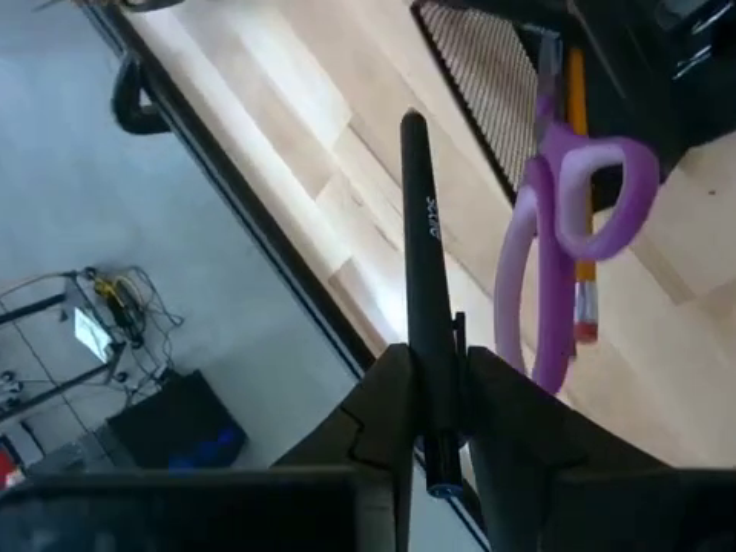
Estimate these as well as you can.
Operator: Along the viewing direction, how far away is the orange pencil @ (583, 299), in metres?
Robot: 0.152
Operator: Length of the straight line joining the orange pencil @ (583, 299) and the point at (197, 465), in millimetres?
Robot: 2575
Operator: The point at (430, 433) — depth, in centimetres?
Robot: 9.0
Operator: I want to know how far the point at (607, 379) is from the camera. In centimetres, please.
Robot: 30.0
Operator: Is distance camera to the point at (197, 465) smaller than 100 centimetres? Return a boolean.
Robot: False
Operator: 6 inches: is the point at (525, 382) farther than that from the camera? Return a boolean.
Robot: False
